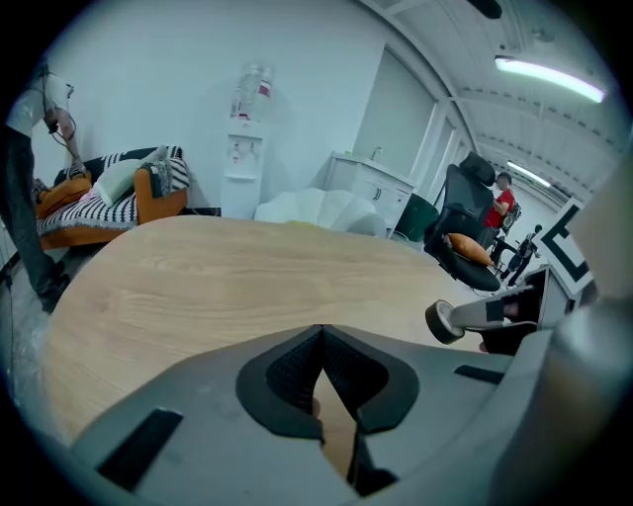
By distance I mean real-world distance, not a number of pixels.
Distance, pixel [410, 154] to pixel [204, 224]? 288.7 cm
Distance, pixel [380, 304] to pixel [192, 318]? 28.7 cm
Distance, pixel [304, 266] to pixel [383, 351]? 23.0 cm
